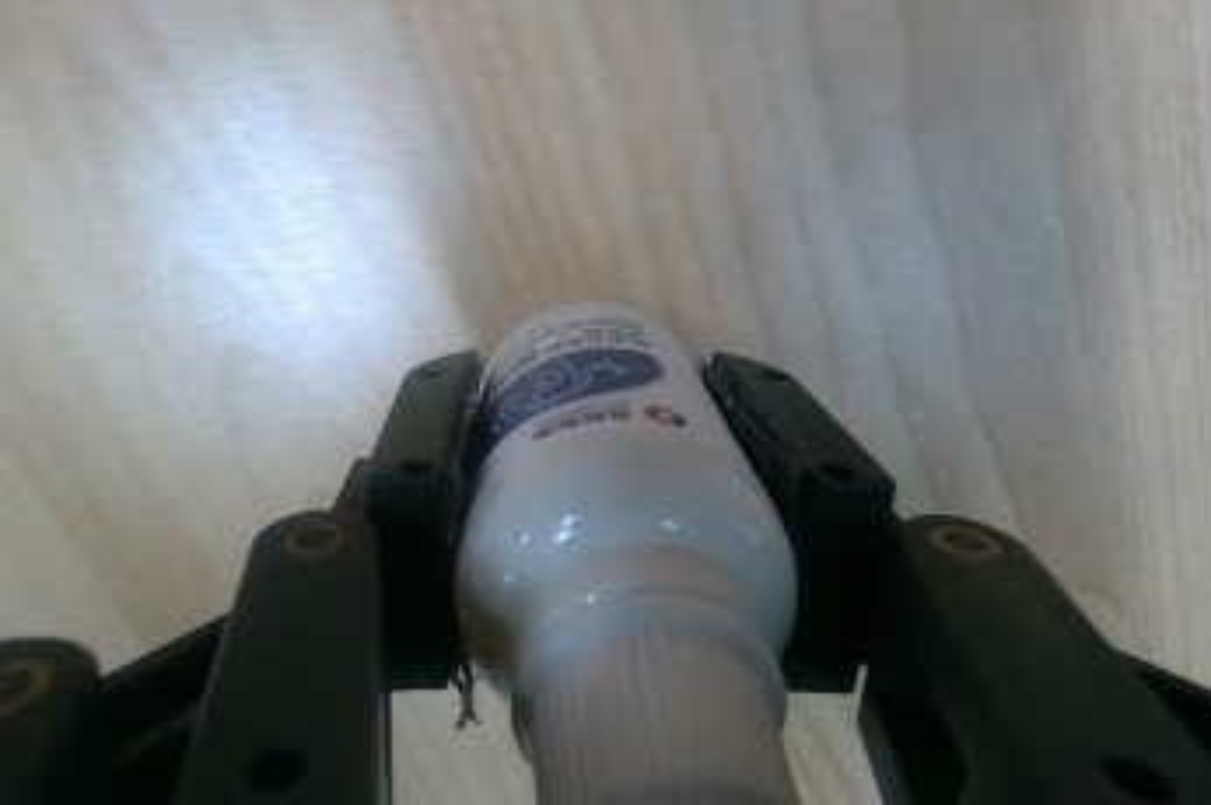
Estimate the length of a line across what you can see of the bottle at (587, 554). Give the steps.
Physical span ≈ 3.2 cm
Opposite edges: (460, 554), (792, 554)
Span in the image = 792 - 460 = 332 px
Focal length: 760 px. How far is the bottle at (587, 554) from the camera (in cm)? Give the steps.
Distance = focal length * physical span / span in the image = 760 * 3.2 / 332 = 7.3 cm
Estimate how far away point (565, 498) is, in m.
0.070
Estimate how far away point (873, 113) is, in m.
0.114
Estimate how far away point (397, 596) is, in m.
0.078
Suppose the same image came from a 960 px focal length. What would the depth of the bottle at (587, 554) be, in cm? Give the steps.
Distance = focal length * physical span / span in the image = 960 * 3.2 / 332 = 9.3 cm
